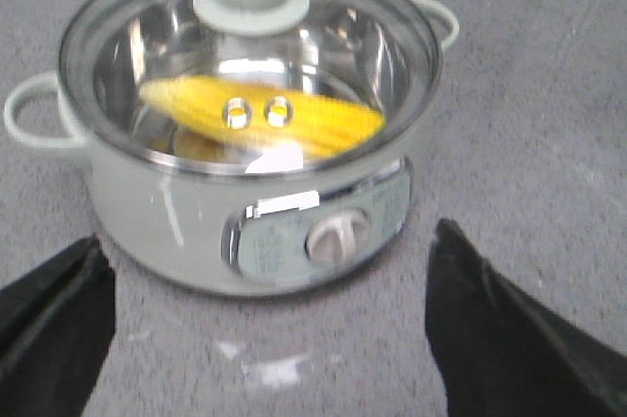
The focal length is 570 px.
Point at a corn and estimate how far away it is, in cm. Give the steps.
Location: (259, 117)
Opposite edges: (255, 148), (265, 85)
Apparent span = √((265 - 255)² + (148 - 85)²) = 64 px
Physical span ≈ 4.5 cm
Distance from the camera = focal length × physical span / apparent span = 570 × 4.5 / 64 = 40.1 cm
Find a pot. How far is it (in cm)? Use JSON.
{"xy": [227, 218], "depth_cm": 29.9}
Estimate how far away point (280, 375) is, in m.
0.349
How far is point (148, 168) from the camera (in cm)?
29.0
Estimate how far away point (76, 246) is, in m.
0.105
